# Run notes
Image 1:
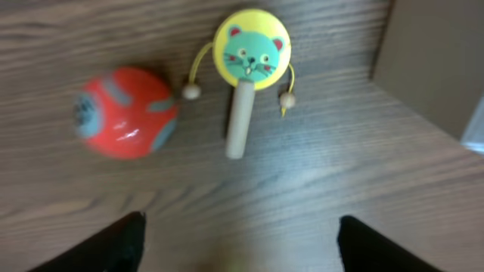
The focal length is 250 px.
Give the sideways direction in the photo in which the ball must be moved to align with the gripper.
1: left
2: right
2

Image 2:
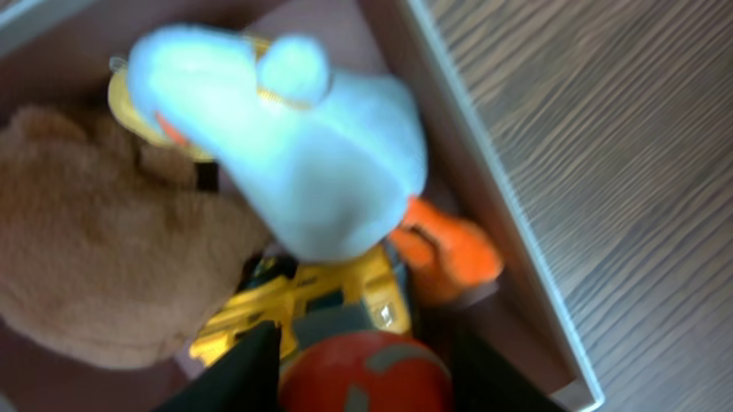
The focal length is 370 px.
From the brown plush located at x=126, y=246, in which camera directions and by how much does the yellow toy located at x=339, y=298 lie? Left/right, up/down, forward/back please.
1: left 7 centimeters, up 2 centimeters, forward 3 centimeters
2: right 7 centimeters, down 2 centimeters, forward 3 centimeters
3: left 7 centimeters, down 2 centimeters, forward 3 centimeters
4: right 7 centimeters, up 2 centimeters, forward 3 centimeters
2

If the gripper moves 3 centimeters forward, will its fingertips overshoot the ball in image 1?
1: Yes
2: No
2

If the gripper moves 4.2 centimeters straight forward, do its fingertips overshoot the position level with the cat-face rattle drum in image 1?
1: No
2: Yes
1

